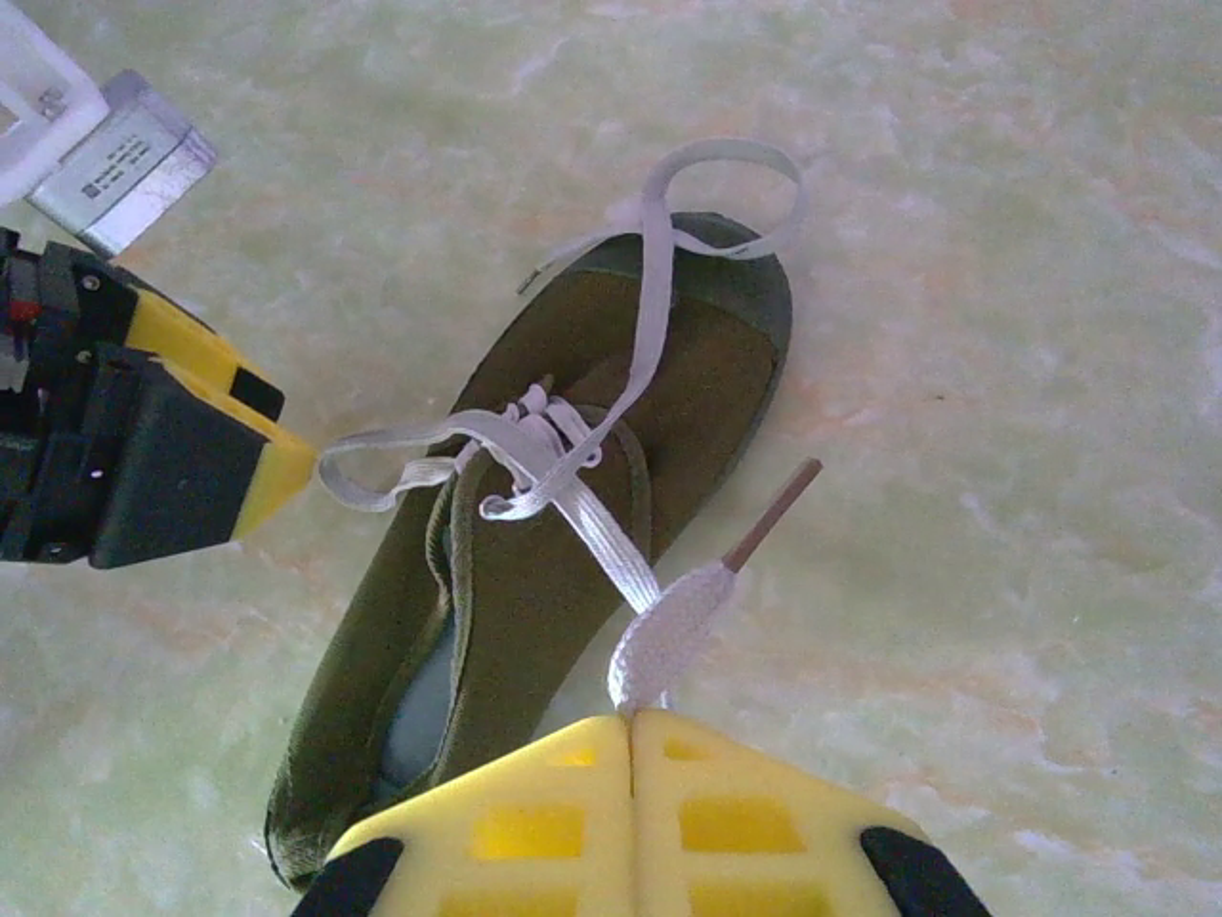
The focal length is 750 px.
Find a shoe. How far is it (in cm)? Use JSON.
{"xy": [642, 306], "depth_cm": 24.9}
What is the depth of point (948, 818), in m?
0.238
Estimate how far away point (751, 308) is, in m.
0.259
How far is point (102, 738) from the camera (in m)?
0.297
